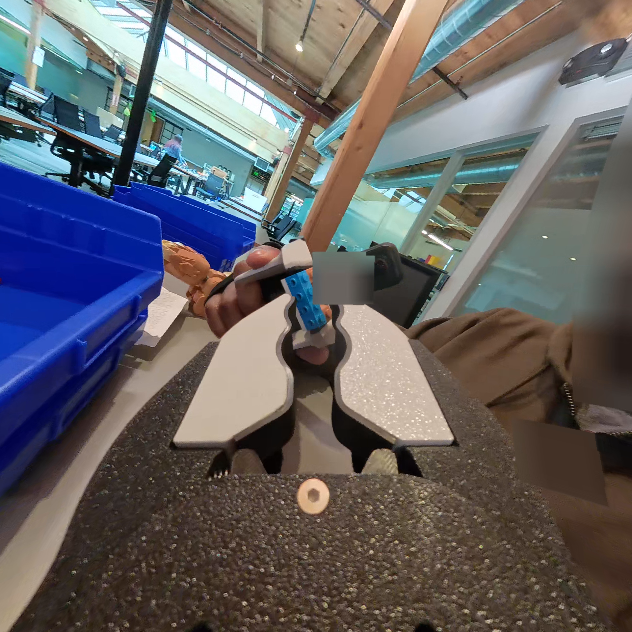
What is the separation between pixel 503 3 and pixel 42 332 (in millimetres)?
2615

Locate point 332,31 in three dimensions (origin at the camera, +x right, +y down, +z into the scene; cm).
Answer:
(23.4, -392.6, 365.4)

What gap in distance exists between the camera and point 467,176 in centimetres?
292.8

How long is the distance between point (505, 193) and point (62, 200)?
2636mm

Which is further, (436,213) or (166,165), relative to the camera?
(166,165)

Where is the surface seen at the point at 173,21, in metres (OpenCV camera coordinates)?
(-2.303, -4.752, 4.279)

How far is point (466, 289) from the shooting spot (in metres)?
2.108

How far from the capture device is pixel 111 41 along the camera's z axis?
4.857 metres

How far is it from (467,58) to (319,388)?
434.6cm

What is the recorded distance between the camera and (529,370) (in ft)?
0.996

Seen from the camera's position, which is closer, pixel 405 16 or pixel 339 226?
pixel 405 16

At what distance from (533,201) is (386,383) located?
256.1 centimetres

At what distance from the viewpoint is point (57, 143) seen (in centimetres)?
313.1

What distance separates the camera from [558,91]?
193.5 centimetres

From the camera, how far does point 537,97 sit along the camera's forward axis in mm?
2088

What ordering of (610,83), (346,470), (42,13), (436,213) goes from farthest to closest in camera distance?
(42,13) → (436,213) → (610,83) → (346,470)

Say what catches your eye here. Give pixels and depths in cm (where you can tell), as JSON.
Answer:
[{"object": "brown toy", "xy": [195, 273], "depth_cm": 39.6}, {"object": "big blue bin", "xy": [85, 283], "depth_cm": 25.2}, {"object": "blue brick", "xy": [302, 297]}, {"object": "grey table", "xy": [160, 372], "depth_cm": 29.0}]

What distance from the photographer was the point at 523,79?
229.4cm
